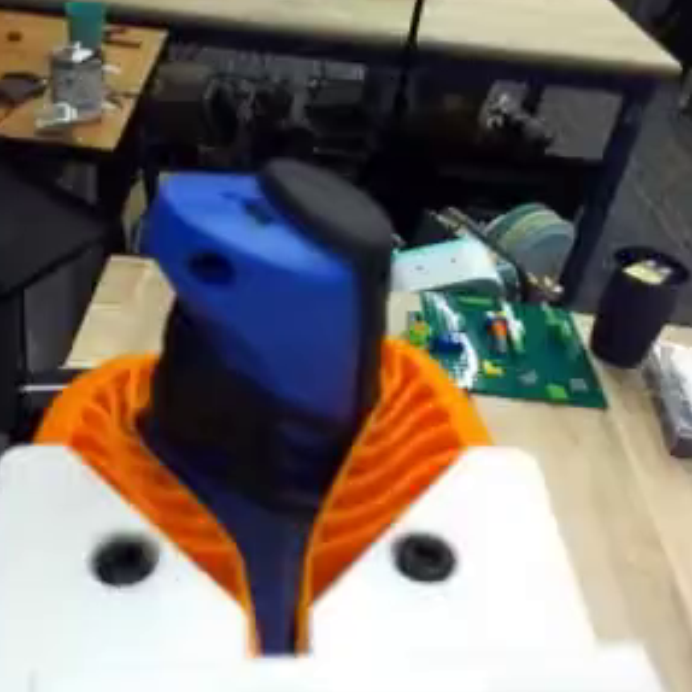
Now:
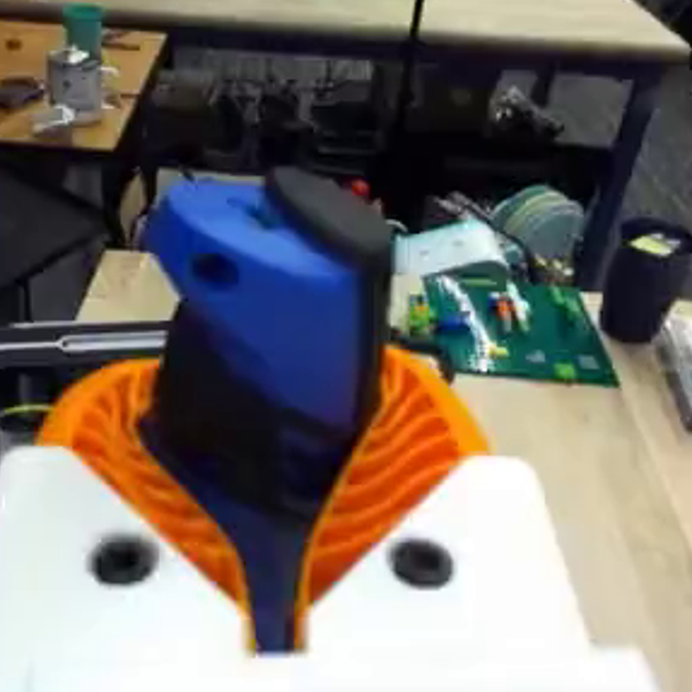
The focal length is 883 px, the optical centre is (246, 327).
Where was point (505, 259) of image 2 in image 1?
[499, 277]
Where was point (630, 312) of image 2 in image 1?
[620, 336]
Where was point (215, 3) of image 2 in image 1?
[215, 2]
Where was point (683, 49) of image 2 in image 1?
[672, 65]
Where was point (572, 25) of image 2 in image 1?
[565, 37]
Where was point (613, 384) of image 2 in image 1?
[603, 407]
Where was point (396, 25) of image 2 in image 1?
[394, 31]
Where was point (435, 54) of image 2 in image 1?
[429, 60]
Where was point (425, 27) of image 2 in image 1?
[422, 35]
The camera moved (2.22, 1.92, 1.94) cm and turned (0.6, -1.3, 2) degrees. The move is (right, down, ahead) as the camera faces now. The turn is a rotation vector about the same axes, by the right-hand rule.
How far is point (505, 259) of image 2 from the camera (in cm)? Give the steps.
In image 1: (499, 277)
Lens distortion: small
Without the rotation = (499, 277) rotated by (-0.6, 1.3, -2) degrees = (519, 277)
Disparity in y = 277 - 259 = 18 px
Pixels from centre = 277 - 327 = -50 px
Depth = (focal length * move down - pixels from centre * move ahead) / disparity = (883 * 1.92 - (-50) * 1.94) / 18 = (1695.36 - (-97)) / 18 = 1792.36 / 18 = 99.6 cm
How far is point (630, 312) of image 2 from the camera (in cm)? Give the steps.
In image 1: (620, 336)
Lens distortion: small
Without the rotation = (620, 336) rotated by (-0.6, 1.3, -2) degrees = (644, 332)
Disparity in y = 332 - 312 = 20 px
Pixels from centre = 332 - 327 = 5 px
Depth = (focal length * move down - pixels from centre * move ahead) / disparity = (883 * 1.92 - 5 * 1.94) / 20 = (1695.36 - 9.7) / 20 = 1685.66 / 20 = 84.3 cm
